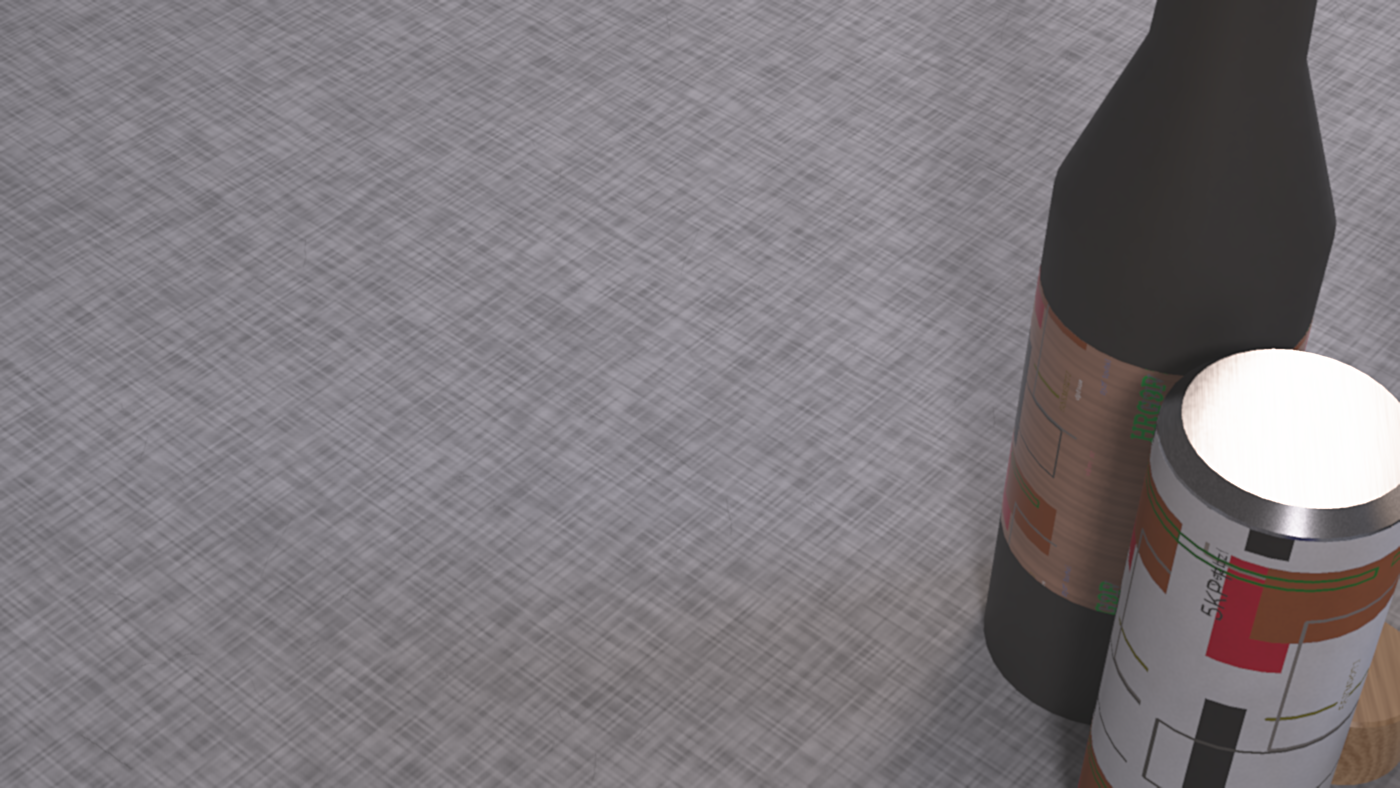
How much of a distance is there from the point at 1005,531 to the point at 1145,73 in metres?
0.133

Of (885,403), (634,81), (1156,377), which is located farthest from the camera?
(634,81)

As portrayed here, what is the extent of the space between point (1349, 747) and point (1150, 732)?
0.084 meters

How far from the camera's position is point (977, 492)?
63.1 cm

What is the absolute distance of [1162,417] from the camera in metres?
0.462

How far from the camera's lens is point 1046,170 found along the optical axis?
739 millimetres

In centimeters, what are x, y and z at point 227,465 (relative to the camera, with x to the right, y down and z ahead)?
(-12.7, 1.9, 63.1)

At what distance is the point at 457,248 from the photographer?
70.2cm

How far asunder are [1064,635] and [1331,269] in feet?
0.673

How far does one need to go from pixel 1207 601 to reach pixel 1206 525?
1.9cm

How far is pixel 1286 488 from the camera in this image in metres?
0.443

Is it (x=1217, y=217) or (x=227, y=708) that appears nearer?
(x=1217, y=217)

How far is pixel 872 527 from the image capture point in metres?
0.620

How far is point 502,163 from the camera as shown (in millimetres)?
734

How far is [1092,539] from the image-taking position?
53.3cm

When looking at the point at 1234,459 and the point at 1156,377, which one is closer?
the point at 1234,459

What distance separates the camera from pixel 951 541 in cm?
61.7

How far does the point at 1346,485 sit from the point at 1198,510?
28 millimetres

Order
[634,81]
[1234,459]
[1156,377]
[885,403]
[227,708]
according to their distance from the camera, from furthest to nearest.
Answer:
[634,81] > [885,403] > [227,708] > [1156,377] > [1234,459]

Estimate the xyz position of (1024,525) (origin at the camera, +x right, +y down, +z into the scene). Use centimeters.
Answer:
(7.6, 3.1, 54.9)

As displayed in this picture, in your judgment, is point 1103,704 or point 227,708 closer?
point 1103,704

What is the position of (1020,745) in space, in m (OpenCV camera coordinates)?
(0.077, 0.085, 0.567)

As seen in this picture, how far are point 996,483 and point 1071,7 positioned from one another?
0.240m
